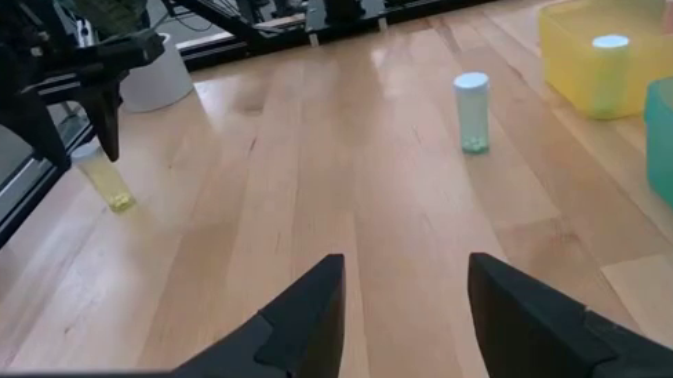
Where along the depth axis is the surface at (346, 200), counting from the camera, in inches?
Roughly 14.2 inches.
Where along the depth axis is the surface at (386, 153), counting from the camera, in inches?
Roughly 15.8 inches.
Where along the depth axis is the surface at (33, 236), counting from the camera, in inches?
Roughly 17.3 inches.
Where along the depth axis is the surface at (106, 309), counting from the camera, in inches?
Roughly 12.9 inches.
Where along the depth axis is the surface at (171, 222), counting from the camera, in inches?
Roughly 15.7 inches.
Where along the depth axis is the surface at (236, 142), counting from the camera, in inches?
Roughly 19.4 inches.
